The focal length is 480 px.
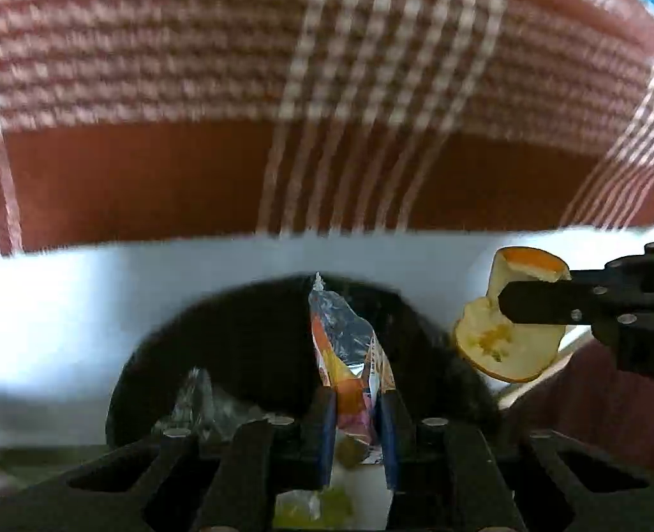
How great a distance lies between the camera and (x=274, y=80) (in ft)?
0.612

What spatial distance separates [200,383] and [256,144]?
0.246 metres

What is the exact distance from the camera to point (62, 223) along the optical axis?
20.7 cm

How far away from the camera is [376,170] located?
240 mm

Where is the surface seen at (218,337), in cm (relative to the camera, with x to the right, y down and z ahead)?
(-8.9, 5.8, 38.1)

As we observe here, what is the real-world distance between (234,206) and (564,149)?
0.629ft

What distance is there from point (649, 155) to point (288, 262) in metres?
0.282

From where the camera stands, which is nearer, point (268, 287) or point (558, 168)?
point (558, 168)

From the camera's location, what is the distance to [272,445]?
94mm

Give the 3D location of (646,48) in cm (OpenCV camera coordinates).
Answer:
(19.1, -13.6, 21.9)

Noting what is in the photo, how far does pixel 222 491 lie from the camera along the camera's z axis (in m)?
0.071

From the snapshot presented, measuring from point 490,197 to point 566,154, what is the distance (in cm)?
5.5

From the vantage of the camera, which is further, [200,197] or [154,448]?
[200,197]

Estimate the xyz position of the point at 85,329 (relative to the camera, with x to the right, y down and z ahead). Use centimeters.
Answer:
(-20.7, 5.2, 36.7)

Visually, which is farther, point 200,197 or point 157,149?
point 200,197

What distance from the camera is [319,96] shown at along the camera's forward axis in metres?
0.199

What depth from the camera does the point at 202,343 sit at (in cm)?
37.5

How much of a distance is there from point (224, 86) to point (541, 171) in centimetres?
18.9

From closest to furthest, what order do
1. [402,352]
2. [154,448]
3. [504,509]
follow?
[504,509] → [154,448] → [402,352]

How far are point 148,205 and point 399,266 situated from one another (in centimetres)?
23.0

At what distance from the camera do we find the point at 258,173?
223mm

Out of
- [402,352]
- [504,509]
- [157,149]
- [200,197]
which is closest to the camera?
[504,509]

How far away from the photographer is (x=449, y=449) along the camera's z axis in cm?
8.8
